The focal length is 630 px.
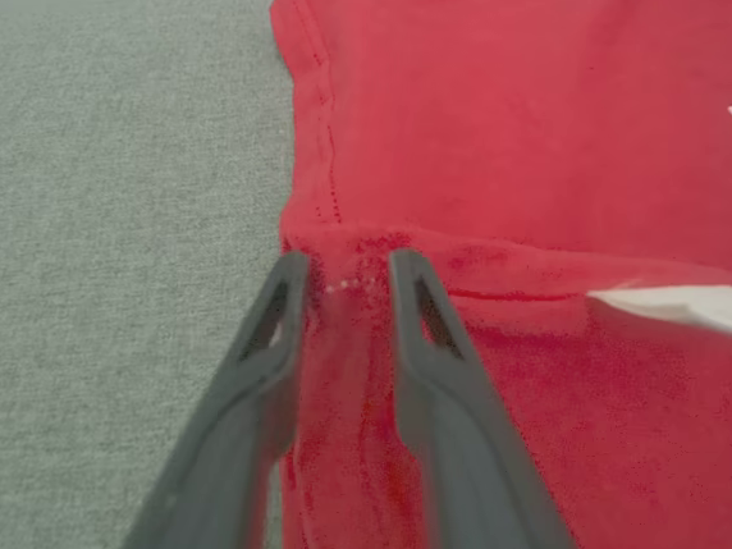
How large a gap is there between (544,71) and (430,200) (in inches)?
2.82

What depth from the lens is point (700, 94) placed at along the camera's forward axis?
0.644 ft

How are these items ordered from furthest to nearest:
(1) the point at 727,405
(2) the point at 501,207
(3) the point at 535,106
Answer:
(3) the point at 535,106
(2) the point at 501,207
(1) the point at 727,405

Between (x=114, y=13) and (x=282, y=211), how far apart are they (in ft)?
0.526

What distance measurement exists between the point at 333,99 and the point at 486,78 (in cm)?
5.2

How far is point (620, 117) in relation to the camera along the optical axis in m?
0.193

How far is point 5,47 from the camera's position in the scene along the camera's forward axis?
254 mm

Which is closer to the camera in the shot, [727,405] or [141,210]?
[727,405]

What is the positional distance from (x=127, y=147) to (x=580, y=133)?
0.474 feet

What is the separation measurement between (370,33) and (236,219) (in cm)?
8.3

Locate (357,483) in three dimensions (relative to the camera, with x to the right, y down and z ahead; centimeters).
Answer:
(-0.2, 4.1, 12.9)

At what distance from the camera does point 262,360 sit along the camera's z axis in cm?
8.1

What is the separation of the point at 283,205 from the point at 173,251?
34 millimetres

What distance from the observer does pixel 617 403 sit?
14.0 cm

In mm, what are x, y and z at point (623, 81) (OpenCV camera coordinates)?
(85, -63, 202)

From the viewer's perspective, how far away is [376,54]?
0.203m

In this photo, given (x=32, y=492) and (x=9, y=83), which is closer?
(x=32, y=492)

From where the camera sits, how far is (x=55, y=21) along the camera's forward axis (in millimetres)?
267

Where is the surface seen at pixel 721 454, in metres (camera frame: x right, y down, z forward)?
(0.073, 0.037, 0.134)

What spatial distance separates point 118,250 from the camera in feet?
0.582

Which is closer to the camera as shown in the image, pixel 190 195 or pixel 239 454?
pixel 239 454

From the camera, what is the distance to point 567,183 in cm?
17.6

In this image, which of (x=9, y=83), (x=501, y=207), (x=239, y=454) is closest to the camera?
(x=239, y=454)
